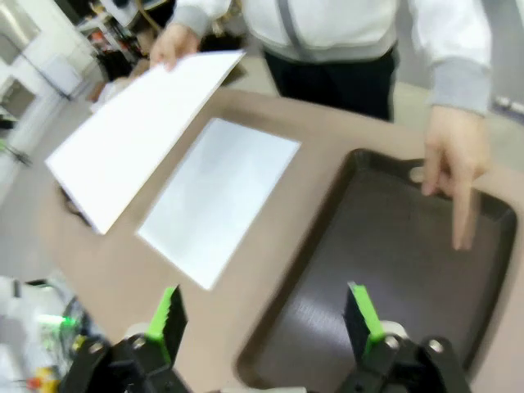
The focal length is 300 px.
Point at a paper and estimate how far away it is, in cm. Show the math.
Location: (233, 165)
Endpoints: (172, 262), (254, 130)
Apparent size = sqrt((254 - 172)**2 + (262 - 130)**2) = 155 px
True size ~ 29.0 cm
Distance = focal length * true size / apparent size = 300 * 29.0 / 155 = 56.1 cm
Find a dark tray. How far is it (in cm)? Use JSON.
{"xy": [381, 237], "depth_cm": 39.2}
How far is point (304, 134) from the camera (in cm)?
51.9
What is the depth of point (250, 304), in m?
0.418
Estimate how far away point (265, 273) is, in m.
0.432
